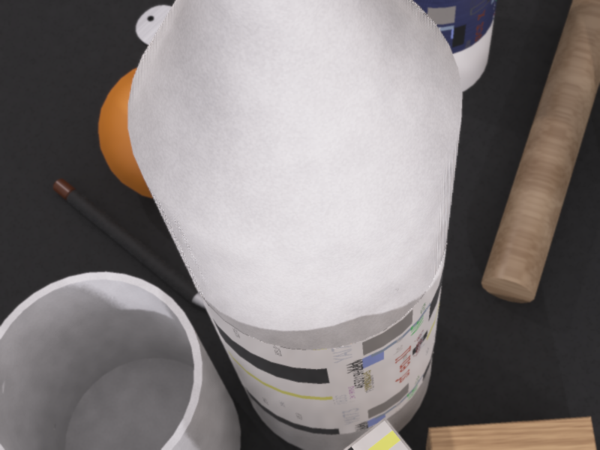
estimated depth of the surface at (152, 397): 0.476 m
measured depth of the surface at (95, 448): 0.468 m
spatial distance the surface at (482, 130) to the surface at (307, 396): 0.208 m
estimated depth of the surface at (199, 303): 0.492 m
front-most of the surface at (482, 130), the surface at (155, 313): the surface at (155, 313)
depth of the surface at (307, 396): 0.373 m
